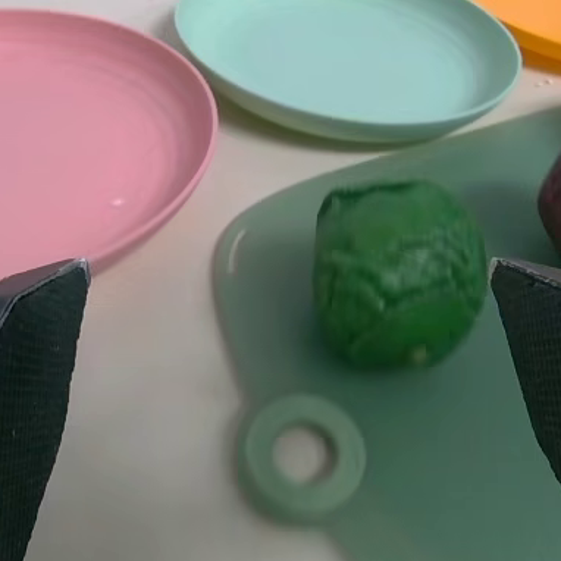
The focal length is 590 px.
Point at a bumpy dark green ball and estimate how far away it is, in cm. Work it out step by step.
Location: (400, 273)
Edge pixels: (394, 182), (405, 365)
Size in pixels = √((405 − 394)² + (365 − 182)²) = 183 px
Physical size ≈ 5.4 cm
Distance from the camera = focal length × physical size / size in pixels = 590 × 5.4 / 183 = 17.4 cm
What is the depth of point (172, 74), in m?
0.29
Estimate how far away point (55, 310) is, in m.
0.09
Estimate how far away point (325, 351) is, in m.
0.19
